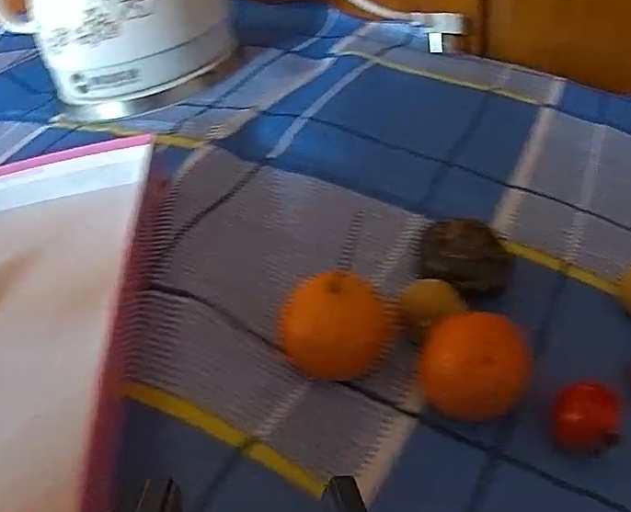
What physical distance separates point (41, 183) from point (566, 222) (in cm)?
29.7

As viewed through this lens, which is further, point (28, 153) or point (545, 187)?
point (28, 153)

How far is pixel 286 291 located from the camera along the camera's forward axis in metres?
0.248

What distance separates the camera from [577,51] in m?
0.407

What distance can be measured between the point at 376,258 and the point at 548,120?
18.3cm

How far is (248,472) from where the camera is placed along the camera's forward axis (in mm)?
184

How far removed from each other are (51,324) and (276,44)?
1.050 ft

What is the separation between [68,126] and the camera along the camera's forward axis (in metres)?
0.397

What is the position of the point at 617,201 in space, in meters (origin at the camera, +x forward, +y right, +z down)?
(0.289, 0.172, -0.036)

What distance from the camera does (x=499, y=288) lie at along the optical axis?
247mm

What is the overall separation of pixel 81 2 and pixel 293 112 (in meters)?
0.166

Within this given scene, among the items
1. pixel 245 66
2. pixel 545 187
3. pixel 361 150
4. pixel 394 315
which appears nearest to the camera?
pixel 394 315

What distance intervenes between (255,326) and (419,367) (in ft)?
0.239

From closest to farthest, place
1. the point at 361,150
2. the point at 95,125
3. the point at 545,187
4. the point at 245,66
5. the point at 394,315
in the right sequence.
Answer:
the point at 394,315, the point at 545,187, the point at 361,150, the point at 95,125, the point at 245,66

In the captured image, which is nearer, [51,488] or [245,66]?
[51,488]

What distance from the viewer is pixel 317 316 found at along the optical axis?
20.0 centimetres

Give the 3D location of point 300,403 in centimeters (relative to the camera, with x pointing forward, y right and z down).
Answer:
(20.7, -0.5, 5.5)

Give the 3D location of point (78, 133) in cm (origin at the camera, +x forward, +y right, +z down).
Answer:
(38.5, -17.1, -9.5)

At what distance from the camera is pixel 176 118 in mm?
375

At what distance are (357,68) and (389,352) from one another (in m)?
0.252

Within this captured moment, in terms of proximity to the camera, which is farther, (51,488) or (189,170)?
(189,170)

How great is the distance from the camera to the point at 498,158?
319 millimetres

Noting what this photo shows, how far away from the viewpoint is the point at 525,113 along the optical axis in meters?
0.358
